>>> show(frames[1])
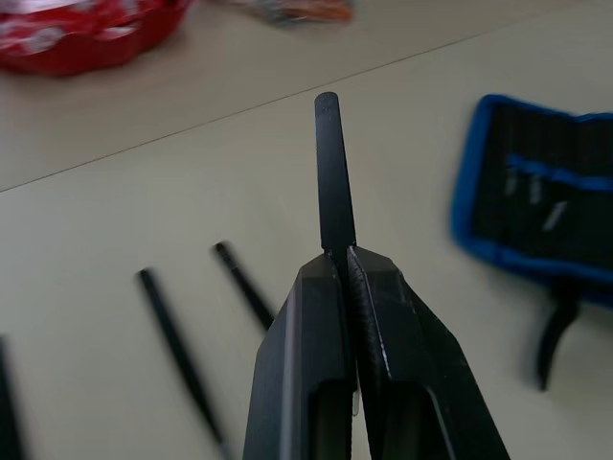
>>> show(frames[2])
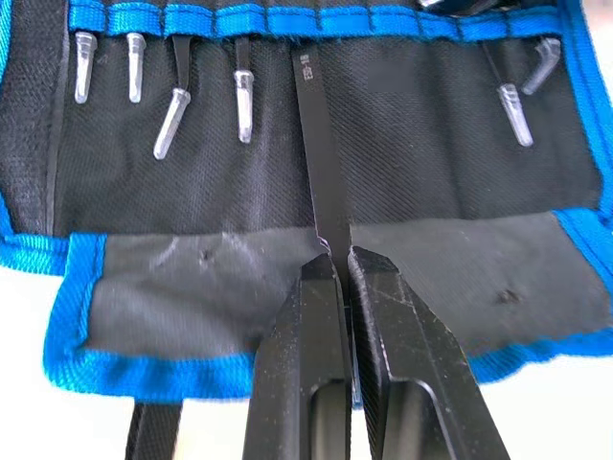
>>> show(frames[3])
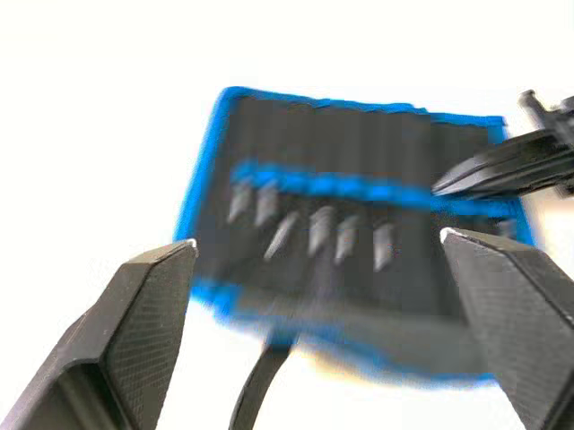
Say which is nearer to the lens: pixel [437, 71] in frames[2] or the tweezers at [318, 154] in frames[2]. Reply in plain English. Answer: Going with the tweezers at [318, 154] in frames[2].
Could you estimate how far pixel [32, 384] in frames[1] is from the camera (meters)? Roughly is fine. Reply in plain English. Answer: Around 0.16 metres.
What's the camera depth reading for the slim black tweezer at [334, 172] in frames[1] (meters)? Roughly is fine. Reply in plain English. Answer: The slim black tweezer at [334, 172] in frames[1] sits about 0.11 metres away.
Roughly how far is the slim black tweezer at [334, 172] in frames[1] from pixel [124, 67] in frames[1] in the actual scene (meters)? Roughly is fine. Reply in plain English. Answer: My estimate is 0.30 metres.
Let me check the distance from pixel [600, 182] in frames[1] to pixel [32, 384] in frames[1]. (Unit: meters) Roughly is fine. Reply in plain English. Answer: The distance is about 0.31 metres.
